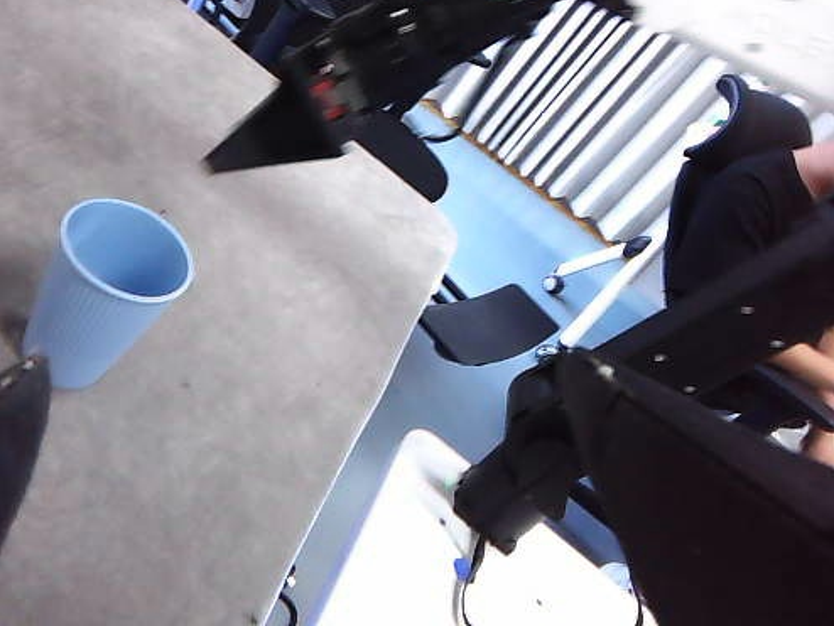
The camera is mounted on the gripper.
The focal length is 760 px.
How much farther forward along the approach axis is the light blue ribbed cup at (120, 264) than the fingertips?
Looks like 345 millimetres.

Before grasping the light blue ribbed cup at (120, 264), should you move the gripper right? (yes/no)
No

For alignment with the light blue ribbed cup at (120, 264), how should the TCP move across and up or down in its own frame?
You'd move 123 millimetres left and 129 millimetres down.

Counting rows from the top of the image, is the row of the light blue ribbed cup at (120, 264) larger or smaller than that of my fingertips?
The row number is smaller for the light blue ribbed cup at (120, 264).

